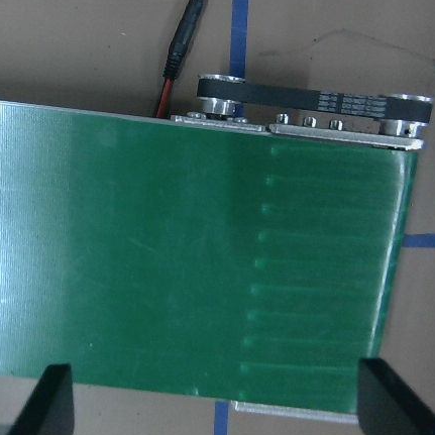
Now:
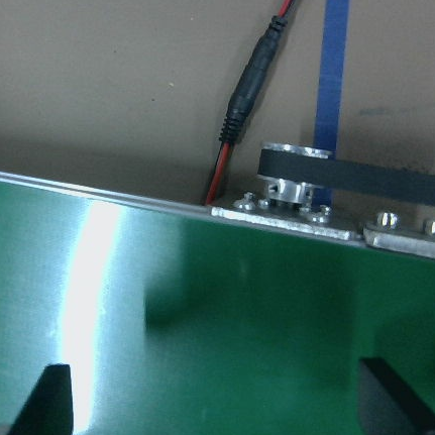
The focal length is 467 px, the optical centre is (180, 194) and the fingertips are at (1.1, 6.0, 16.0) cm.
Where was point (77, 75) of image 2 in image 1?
[44, 26]
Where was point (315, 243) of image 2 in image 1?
[240, 135]
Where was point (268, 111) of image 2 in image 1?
[197, 54]
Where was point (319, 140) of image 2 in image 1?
[232, 74]
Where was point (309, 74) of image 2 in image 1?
[224, 26]
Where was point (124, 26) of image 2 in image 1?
out of view
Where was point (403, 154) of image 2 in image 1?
[288, 82]
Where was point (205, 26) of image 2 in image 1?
out of view
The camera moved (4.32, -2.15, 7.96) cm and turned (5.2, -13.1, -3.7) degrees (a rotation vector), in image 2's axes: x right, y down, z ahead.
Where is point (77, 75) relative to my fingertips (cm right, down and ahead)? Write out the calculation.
Same point in image 1: (44, 26)
Lens distortion: small
Without the rotation = (44, 26) rotated by (-5.2, 13.1, 3.7) degrees = (166, 73)
Disparity in x = 166 - 77 = 89 px
Pixels from centre = 166 - 180 = -14 px
Depth = (focal length × move right - pixels from centre × move ahead) / disparity = (467 × 4.32 - (-14) × 7.96) / 89 = (2017.44 - (-111.44)) / 89 = 2128.88 / 89 = 23.9 cm
Right of the camera = (x - centre x) × depth / focal length = (77 - 180) × 23.9 / 467 = -5.3 cm
Down from the camera = (y - centre y) × depth / focal length = (75 - 194) × 23.9 / 467 = -6.1 cm
Offset = (right, down, depth) - fingertips = (-5.3, -6.1, 23.9) - (1.1, 6.0, 16.0) = (-6.4, -12.1, 7.9) cm
Between the fingers? no
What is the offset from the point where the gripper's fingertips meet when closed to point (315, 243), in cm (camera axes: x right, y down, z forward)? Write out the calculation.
Same point in image 1: (240, 135)
Lens distortion: small
Without the rotation = (240, 135) rotated by (-5.2, 13.1, 3.7) degrees = (356, 183)
Disparity in y = 183 - 243 = -60 px
Pixels from centre = 183 - 194 = -11 px
Depth = (focal length × move down - pixels from centre × move ahead) / disparity = (467 × (-2.15) - (-11) × 7.96) / (-60) = (-1004.05 - (-87.56)) / (-60) = -916.49 / (-60) = 15.3 cm
Right of the camera = (x - centre x) × depth / focal length = (315 - 180) × 15.3 / 467 = 4.4 cm
Down from the camera = (y - centre y) × depth / focal length = (243 - 194) × 15.3 / 467 = 1.6 cm
Offset = (right, down, depth) - fingertips = (4.4, 1.6, 15.3) - (1.1, 6.0, 16.0) = (3.3, -4.4, -0.7) cm
Between the fingers? no
